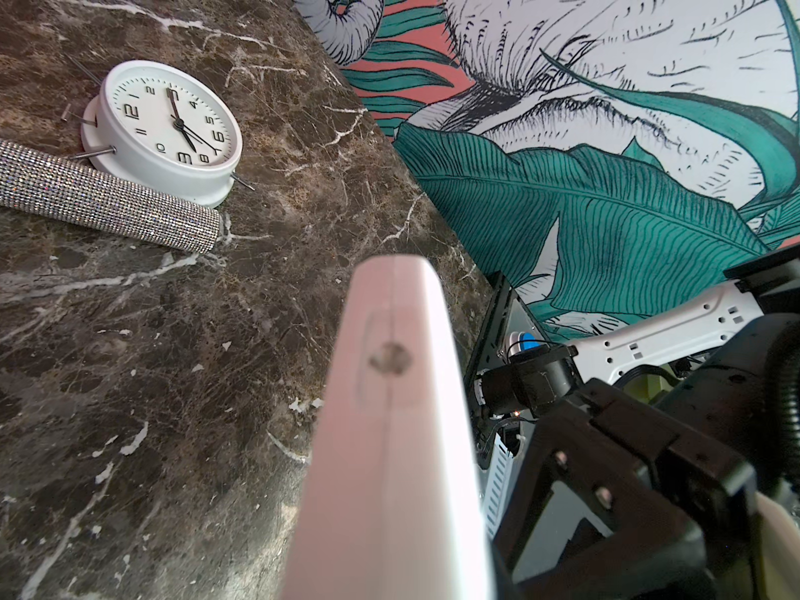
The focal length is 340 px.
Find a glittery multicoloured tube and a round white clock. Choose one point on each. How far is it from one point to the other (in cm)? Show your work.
Glittery multicoloured tube: at (121, 209), depth ≈ 24.5 cm
Round white clock: at (158, 115), depth ≈ 28.3 cm
Difference in the image plane ≈ 8.2 cm
Depth difference = 28.3 - 24.5 = 3.8 cm
Distance = √(difference in the image plane² + depth difference²) = √(8.2² + 3.8²) = 9.0 cm
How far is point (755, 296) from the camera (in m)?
0.353
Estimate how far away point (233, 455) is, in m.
0.265
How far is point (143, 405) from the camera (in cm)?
23.9
